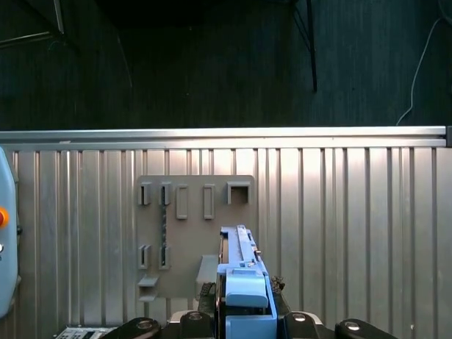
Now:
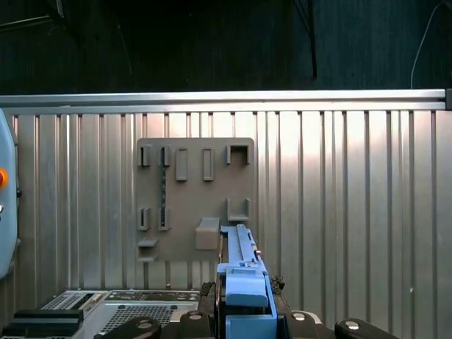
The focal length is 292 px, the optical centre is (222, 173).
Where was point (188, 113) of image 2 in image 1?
[188, 150]
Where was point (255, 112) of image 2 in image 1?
[255, 149]
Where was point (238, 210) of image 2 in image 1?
hidden
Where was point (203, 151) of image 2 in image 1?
[204, 189]
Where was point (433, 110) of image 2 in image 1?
[433, 147]
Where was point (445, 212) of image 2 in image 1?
[446, 249]
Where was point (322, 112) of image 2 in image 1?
[322, 149]
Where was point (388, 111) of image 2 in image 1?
[389, 148]
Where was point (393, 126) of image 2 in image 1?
[394, 163]
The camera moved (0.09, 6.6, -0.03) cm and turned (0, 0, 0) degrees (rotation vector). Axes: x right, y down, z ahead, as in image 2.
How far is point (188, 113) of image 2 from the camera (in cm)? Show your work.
In image 1: (188, 150)
Lens distortion: small
Corrected for the turn = (188, 150) rotated by (0, 0, 0) degrees = (188, 150)
Shift in y = 150 - 113 = 37 px
Pixels from centre = 150 - 173 = -23 px
Depth = (focal length * move down - pixels from centre * move ahead) / shift = (292 * 6.6 - (-23) * (-0.03)) / 37 = (1927.2 - 0.69) / 37 = 1926.51 / 37 = 52.1 cm
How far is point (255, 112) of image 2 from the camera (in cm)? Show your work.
In image 1: (255, 149)
Lens distortion: small
Corrected for the turn = (255, 149) rotated by (0, 0, 0) degrees = (255, 149)
Shift in y = 149 - 112 = 37 px
Pixels from centre = 149 - 173 = -24 px
Depth = (focal length * move down - pixels from centre * move ahead) / shift = (292 * 6.6 - (-24) * (-0.03)) / 37 = (1927.2 - 0.72) / 37 = 1926.48 / 37 = 52.1 cm
